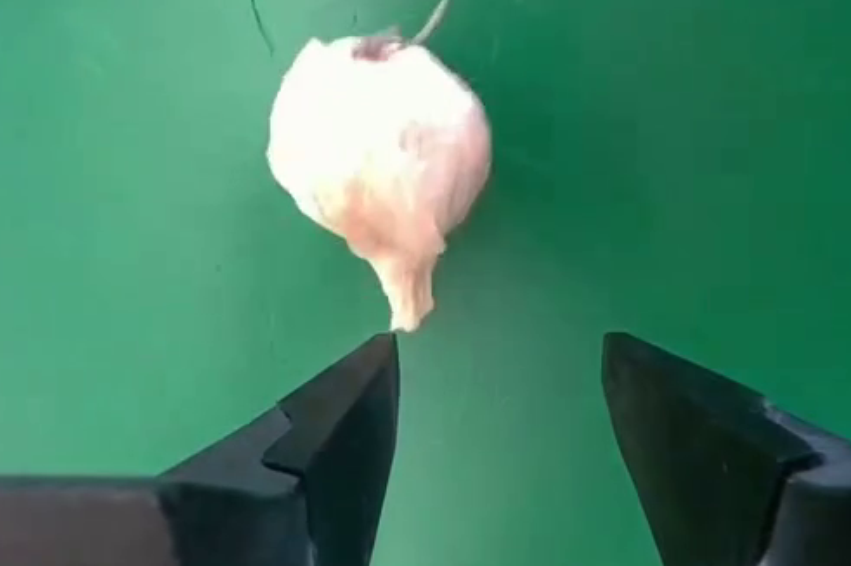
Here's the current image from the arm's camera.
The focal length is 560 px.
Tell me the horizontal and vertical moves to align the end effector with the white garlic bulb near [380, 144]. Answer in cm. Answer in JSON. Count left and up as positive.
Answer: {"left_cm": 2.3, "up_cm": 4.1}
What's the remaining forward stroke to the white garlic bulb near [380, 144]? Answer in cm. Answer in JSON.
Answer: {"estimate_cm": 1.4}
